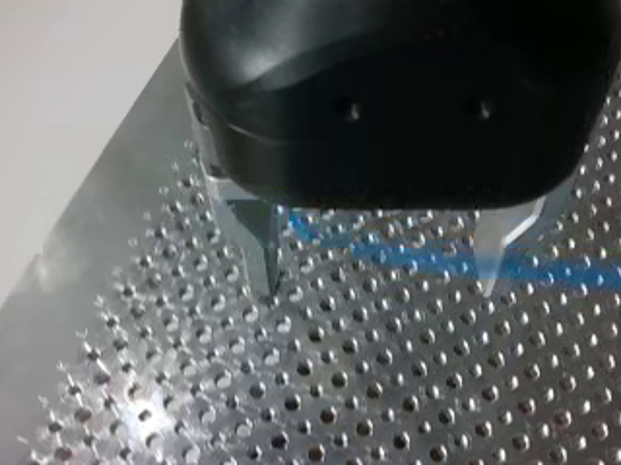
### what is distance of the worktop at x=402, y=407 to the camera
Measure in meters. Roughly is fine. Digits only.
0.32

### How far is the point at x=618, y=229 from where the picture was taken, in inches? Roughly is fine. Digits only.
15

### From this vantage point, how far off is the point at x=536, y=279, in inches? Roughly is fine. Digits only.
14

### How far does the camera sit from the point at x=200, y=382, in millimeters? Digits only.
323

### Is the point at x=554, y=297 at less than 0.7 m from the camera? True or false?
True.

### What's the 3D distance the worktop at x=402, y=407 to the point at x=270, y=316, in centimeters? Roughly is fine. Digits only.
9

